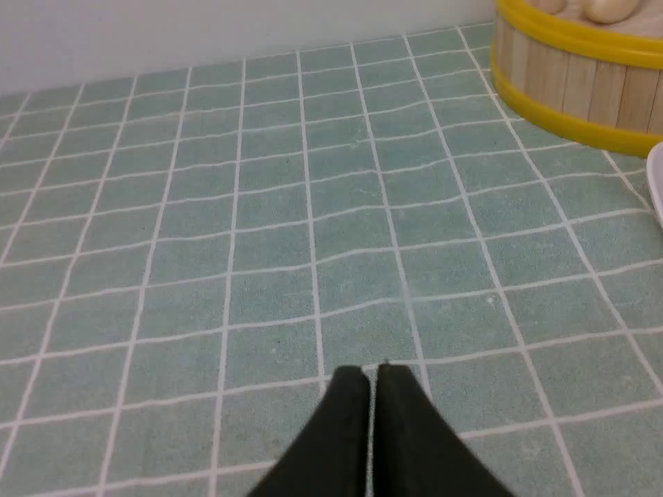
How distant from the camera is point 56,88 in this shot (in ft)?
1.803

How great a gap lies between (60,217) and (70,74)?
0.642 ft

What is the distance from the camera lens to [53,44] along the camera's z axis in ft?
1.731

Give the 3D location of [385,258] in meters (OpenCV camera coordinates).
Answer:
(0.030, 0.005, 0.340)

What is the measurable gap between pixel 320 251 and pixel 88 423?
0.144m

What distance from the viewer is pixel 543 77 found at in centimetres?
39.4

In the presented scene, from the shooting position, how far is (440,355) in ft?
0.938

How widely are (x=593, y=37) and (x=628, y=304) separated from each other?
0.158 meters

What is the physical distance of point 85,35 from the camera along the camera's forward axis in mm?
527

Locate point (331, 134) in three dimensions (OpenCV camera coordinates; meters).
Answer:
(0.000, -0.081, 0.444)

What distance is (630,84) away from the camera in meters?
0.351

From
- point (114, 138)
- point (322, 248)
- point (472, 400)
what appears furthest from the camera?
point (114, 138)

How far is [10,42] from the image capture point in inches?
20.60

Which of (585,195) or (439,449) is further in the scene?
(585,195)

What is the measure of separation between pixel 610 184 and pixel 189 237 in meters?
0.251

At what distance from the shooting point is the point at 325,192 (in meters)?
0.392

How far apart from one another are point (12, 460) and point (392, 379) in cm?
23.4

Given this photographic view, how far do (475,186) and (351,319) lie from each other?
0.415 ft

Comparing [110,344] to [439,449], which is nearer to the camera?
[439,449]

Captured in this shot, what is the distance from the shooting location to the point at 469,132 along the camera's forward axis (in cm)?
42.3

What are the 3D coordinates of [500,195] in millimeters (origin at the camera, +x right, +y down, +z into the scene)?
(101, -32, 368)

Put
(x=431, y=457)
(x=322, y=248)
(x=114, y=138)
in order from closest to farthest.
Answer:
(x=431, y=457), (x=322, y=248), (x=114, y=138)

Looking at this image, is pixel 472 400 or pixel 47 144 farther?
pixel 47 144
